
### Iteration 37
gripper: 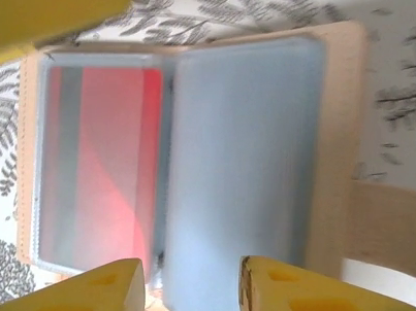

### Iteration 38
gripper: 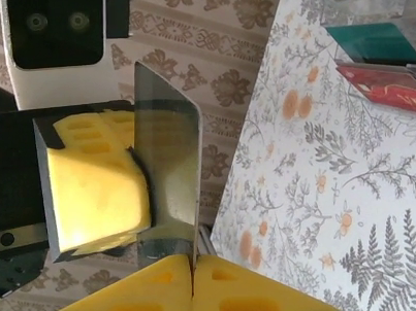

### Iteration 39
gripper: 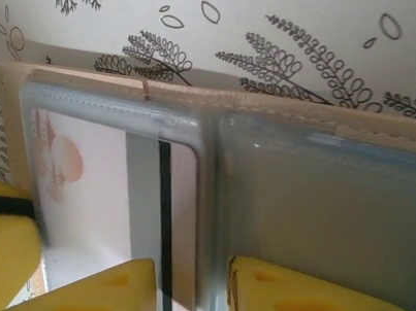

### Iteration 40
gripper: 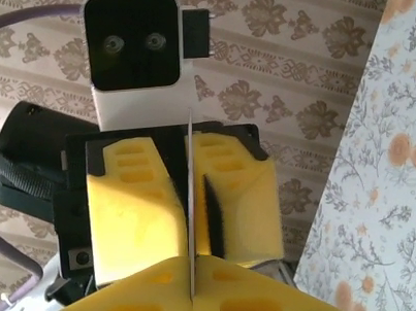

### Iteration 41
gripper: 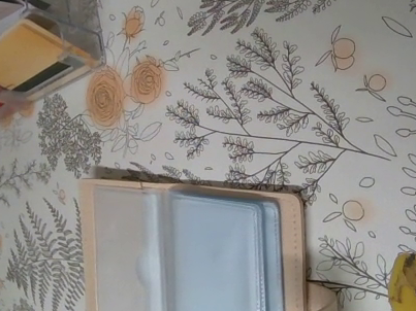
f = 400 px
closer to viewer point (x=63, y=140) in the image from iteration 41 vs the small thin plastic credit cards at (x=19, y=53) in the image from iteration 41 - The small thin plastic credit cards at (x=19, y=53) in the image from iteration 41.
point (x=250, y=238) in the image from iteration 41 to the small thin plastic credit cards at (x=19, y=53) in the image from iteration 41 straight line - 18.4 cm.
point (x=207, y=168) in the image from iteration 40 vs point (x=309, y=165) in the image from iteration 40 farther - Point (x=309, y=165) in the image from iteration 40.
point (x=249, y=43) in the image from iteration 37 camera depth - 12.4 cm.
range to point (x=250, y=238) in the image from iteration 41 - 19.8 cm.
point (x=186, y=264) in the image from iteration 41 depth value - 22.4 cm.
